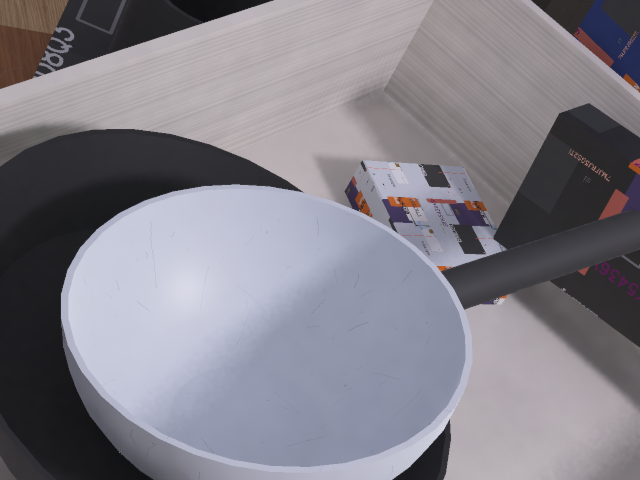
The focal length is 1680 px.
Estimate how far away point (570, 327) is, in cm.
100.7
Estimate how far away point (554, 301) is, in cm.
101.9
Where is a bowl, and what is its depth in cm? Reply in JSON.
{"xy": [262, 338], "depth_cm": 77.9}
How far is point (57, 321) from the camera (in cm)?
74.8
